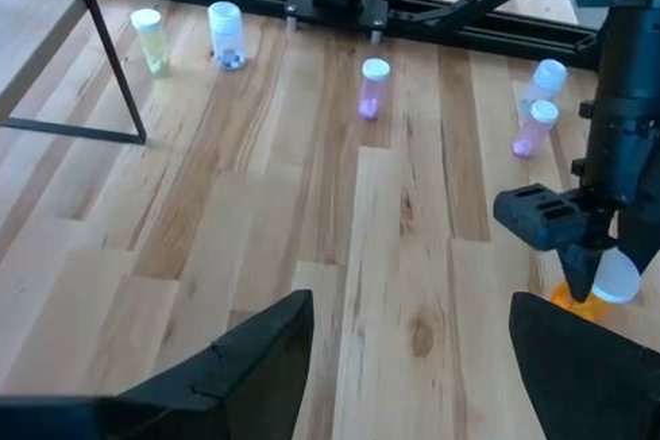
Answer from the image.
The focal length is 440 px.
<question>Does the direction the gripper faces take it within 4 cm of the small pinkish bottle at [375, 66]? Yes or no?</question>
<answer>No</answer>
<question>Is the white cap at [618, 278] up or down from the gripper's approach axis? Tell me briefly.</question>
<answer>Move the gripper down.</answer>
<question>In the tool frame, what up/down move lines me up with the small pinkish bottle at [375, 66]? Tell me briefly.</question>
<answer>Move 6.7 cm up.</answer>
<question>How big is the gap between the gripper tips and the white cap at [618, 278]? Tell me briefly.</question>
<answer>It measures 26.2 cm.</answer>
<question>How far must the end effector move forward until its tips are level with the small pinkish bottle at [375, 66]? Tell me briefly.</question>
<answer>36.8 cm in the pointing direction.</answer>
